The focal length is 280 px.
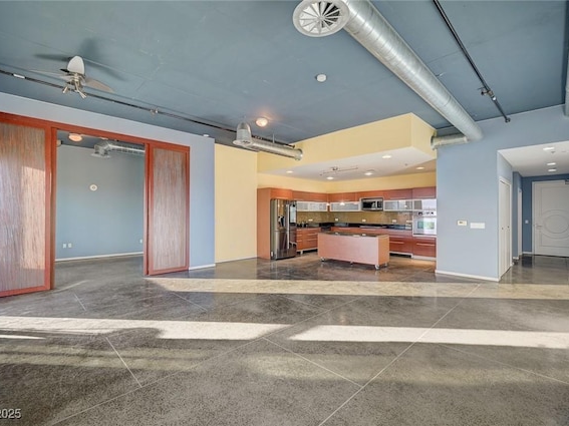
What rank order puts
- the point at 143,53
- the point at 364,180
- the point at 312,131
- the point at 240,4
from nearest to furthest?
the point at 240,4
the point at 143,53
the point at 312,131
the point at 364,180

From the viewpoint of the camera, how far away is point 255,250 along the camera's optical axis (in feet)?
28.9

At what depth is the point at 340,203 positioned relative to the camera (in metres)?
10.7

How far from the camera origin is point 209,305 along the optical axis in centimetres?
413

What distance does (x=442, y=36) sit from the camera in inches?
121

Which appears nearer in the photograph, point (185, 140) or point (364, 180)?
point (185, 140)

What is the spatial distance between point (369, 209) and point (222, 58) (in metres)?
7.60

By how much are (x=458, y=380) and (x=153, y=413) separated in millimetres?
2326

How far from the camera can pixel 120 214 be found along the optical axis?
29.6 feet

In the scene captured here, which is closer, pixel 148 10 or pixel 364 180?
pixel 148 10

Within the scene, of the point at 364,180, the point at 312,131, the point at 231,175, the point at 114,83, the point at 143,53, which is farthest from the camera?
the point at 364,180

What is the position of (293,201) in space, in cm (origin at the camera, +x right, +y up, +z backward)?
(30, 36, -897)

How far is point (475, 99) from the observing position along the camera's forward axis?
4725 mm

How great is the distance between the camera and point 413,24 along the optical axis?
114 inches

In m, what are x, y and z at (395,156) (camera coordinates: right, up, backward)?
(2.45, 1.23, -6.10)

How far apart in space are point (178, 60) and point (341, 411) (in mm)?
4116

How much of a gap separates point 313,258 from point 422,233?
3.37 metres

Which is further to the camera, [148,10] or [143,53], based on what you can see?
[143,53]

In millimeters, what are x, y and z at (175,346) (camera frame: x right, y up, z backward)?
(-1110, -1359, -2853)

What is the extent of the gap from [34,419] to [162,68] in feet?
12.6

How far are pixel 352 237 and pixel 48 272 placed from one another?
6.43 metres

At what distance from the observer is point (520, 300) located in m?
4.36

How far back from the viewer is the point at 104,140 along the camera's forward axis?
23.9ft
